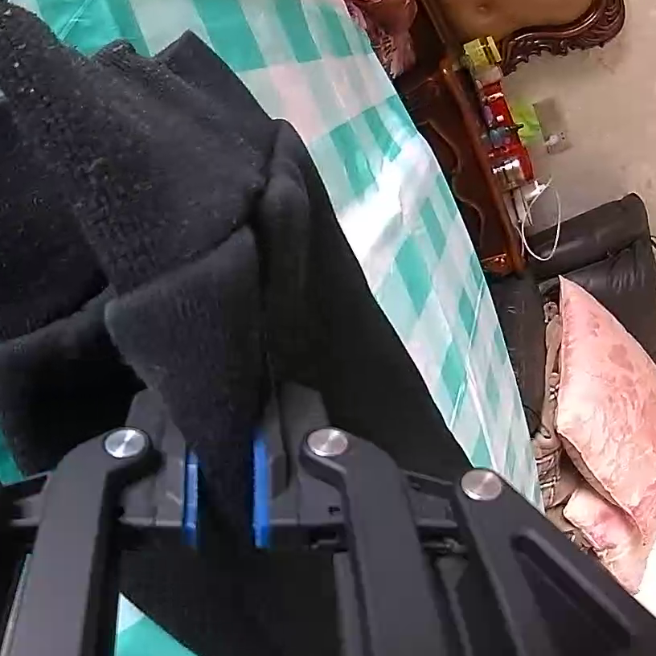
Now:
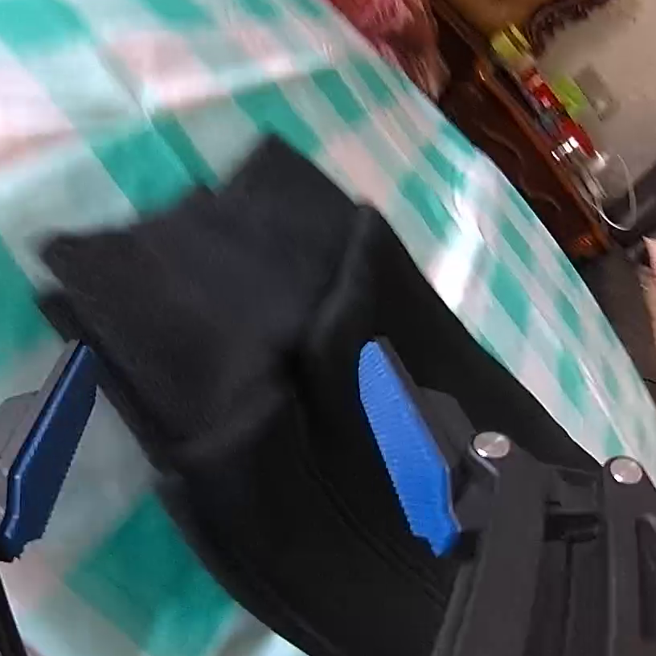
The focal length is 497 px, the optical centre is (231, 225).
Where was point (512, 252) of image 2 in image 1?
[426, 235]
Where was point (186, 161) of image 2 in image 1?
[119, 21]
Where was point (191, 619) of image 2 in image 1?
hidden
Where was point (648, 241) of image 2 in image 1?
[562, 280]
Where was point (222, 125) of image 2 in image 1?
[168, 6]
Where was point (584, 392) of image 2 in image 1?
[463, 391]
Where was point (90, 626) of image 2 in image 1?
out of view
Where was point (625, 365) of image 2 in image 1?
[510, 384]
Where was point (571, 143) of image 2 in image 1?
[513, 162]
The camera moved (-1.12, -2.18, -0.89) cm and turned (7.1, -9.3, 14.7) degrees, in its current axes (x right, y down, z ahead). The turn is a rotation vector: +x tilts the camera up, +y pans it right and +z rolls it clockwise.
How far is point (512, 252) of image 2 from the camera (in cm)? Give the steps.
Match in image 1: (426, 235)
Lens distortion: too large to triangulate
Depth ≈ 41.7 cm
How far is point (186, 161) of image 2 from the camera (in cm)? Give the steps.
Match in image 1: (119, 21)
Lens distortion: too large to triangulate
Depth ≈ 22.6 cm
